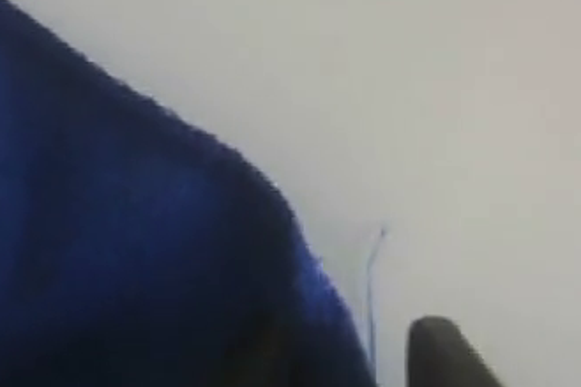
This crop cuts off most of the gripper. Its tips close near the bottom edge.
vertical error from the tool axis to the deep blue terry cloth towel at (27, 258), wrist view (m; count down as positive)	-0.013
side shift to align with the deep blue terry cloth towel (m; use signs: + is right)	-0.046
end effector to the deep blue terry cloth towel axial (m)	0.014
